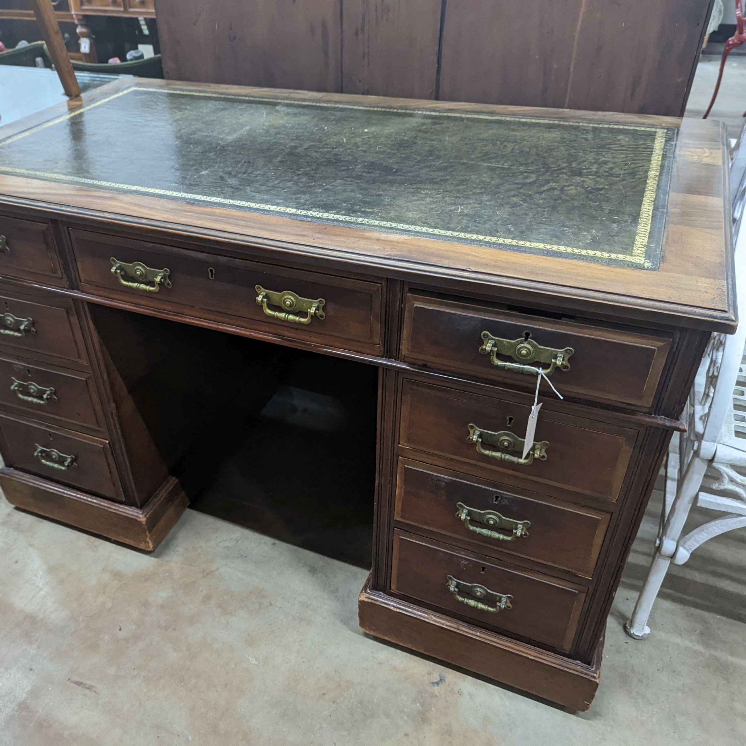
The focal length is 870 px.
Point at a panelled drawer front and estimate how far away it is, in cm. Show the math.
Position in the image: (234, 291)
Opposite edges: (74, 253), (380, 321)
Size in pixels = √((380 − 74)² + (321 − 253)²) = 313 px
Real size ≈ 45.3 cm
Depth = focal length × real size / size in pixels = 870 × 45.3 / 313 = 125.9 cm
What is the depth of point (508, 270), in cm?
106.1
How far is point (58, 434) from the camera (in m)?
1.67
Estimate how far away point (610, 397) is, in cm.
108.7
